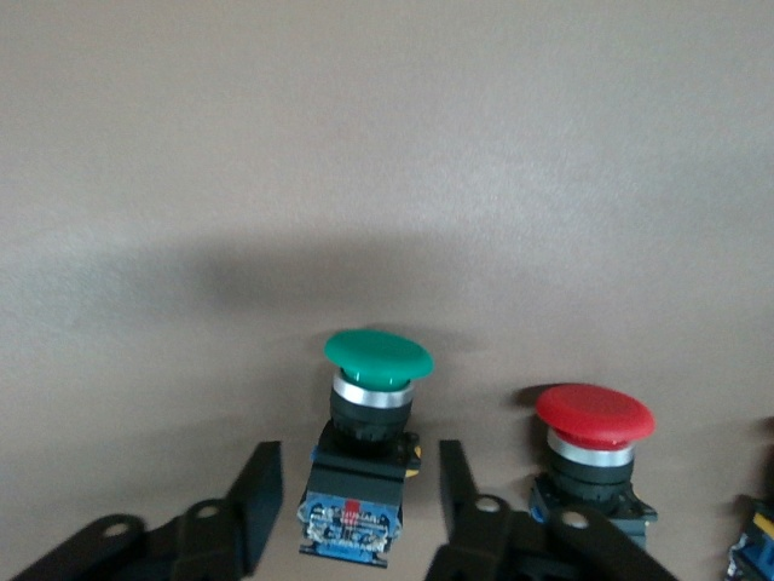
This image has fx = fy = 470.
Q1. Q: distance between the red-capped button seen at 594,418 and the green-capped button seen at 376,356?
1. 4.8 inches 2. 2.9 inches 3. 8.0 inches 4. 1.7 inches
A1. 2. 2.9 inches

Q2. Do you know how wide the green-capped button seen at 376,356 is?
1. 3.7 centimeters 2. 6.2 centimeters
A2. 1. 3.7 centimeters

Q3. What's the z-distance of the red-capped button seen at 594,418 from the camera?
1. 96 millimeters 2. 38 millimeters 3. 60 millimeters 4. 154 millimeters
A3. 4. 154 millimeters

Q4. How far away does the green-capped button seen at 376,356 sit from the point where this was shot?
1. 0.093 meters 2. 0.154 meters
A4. 2. 0.154 meters

